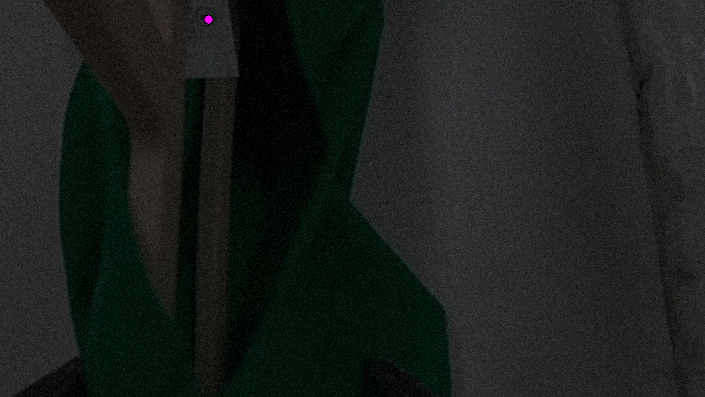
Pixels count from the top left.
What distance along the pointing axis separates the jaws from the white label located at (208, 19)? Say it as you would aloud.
Seven centimetres
